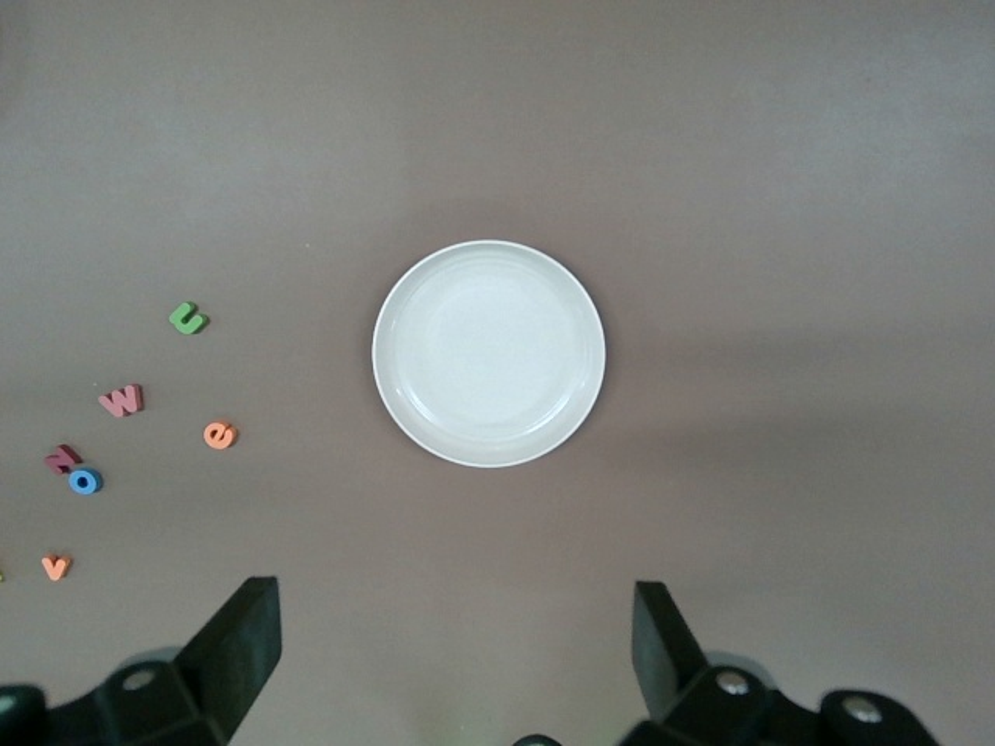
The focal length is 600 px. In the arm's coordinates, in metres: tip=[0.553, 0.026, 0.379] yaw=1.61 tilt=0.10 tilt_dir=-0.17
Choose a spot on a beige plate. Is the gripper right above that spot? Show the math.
Beige plate: at (488, 352)
Where the gripper would land: (493, 351)
Gap right in the picture ≈ -0.004 m
Gap up in the picture ≈ 0.000 m
Picture right, in the arm's axes = (cos(yaw), sin(yaw)) = (cos(1.61), sin(1.61)) = (-0.039, 0.999)
Picture up, in the arm's axes = (-sin(yaw), cos(yaw)) = (-0.999, -0.039)
Move = gap right × picture right + gap up × picture up = -0.004 × (-0.039, 0.999) + 0.000 × (-0.999, -0.039) = (0.000, -0.004) m
Goal = tip + move = (0.553, 0.026) + (0.000, -0.004) = (0.553, 0.022) m
Length of the move = √(0.000² + (-0.004)²) = 0.004 m
Lined up (within 0.02 m)? 0.004 < 0.02, so yes
